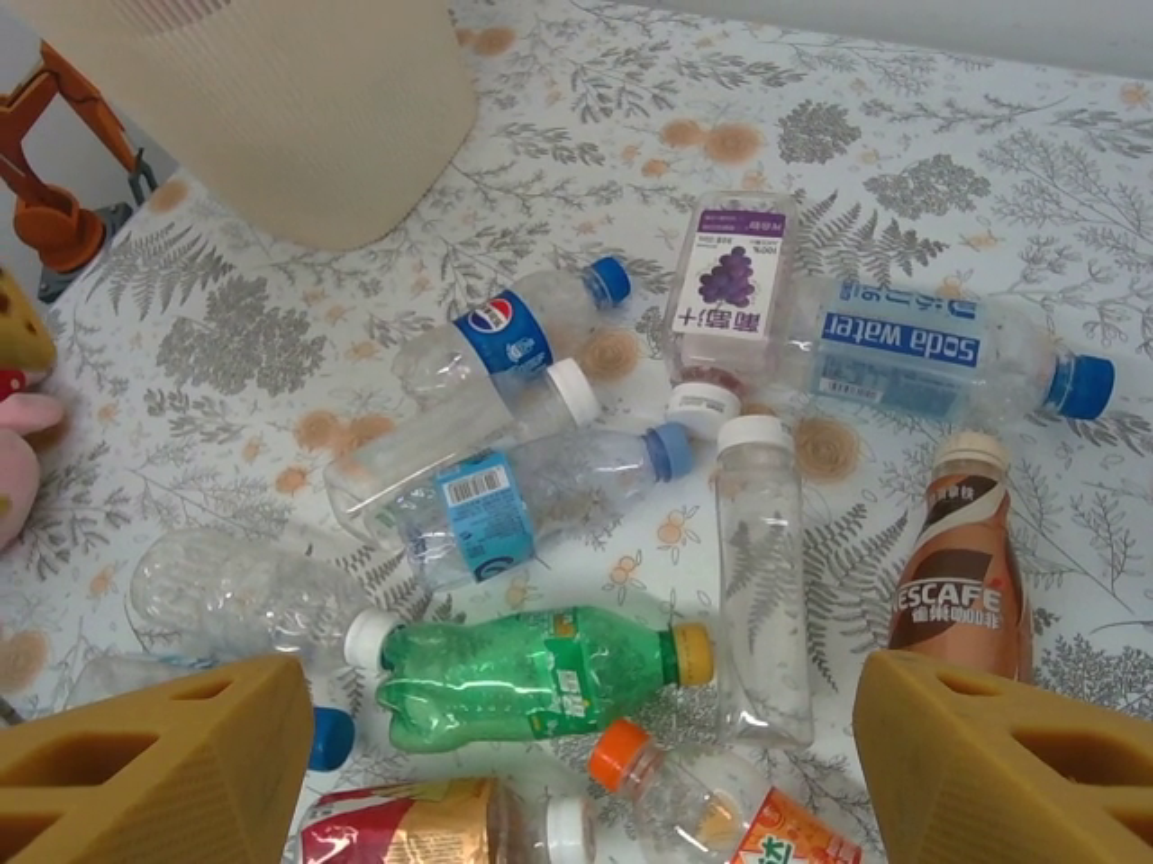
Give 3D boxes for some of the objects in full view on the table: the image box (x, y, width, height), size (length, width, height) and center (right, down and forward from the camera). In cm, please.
- green plastic bottle: [377, 607, 336, 145]; [15.5, 5.8, 6.1]; [-1.2, 12.3, 35.3] cm
- clear plastic bottle: [776, 277, 339, 155]; [15.6, 5.3, 6.0]; [19.2, -3.4, 37.7] cm
- soda water bottle: [378, 423, 314, 167]; [15.8, 5.2, 7.6]; [-1.4, 3.4, 38.9] cm
- clear plastic bottle: [663, 193, 135, 248]; [15.9, 6.8, 4.3]; [9.3, -6.6, 42.8] cm
- soda water bottle: [393, 257, 238, 150]; [15.2, 5.3, 6.4]; [-3.1, -5.8, 44.5] cm

